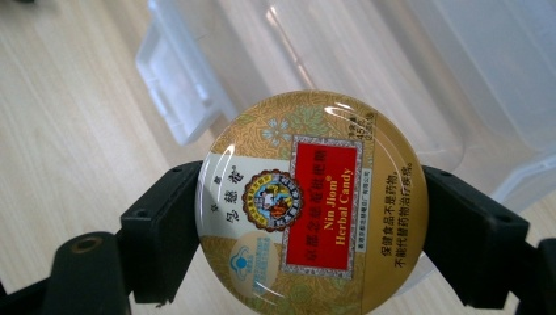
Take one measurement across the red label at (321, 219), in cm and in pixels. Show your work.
True span ≈ 3.4 cm
Endpoints: (317, 267), (329, 146)
Apparent span = sqrt((329 - 317)^2 + (267 - 146)^2) = 122 px
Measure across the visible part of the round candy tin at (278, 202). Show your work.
True span ≈ 6.6 cm
Endpoints: (197, 202), (426, 202)
Apparent span = 426 - 197 = 229 px
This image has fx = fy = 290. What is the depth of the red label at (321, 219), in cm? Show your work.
Distance = focal length * true span / apparent span = 290 * 3.4 / 122 = 8.1 cm
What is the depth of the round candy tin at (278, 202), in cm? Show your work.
Distance = focal length * true span / apparent span = 290 * 6.6 / 229 = 8.4 cm
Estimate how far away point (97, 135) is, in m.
0.232
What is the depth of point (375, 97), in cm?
25.8
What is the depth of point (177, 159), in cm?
23.5
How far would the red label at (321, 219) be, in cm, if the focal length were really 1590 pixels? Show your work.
Distance = focal length * true span / apparent span = 1590 * 3.4 / 122 = 44.3 cm
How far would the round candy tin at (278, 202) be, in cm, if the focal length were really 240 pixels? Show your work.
Distance = focal length * true span / apparent span = 240 * 6.6 / 229 = 6.9 cm
